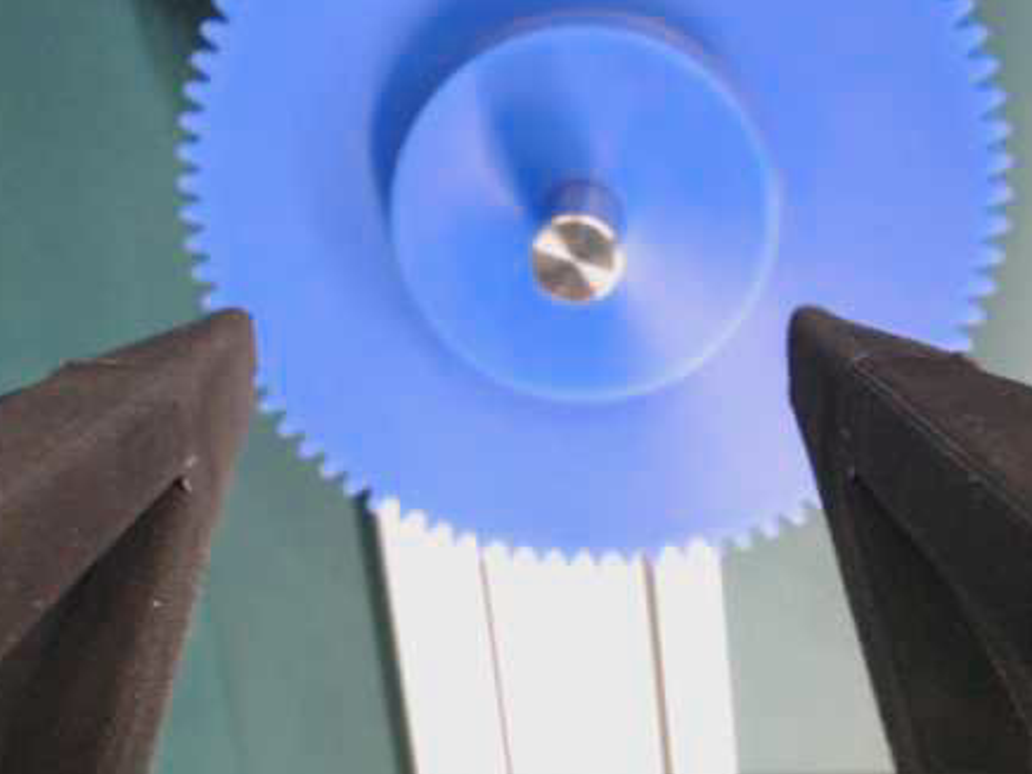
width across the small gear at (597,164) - 2 inches.
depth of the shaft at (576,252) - 8 inches.
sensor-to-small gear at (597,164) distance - 8 inches.
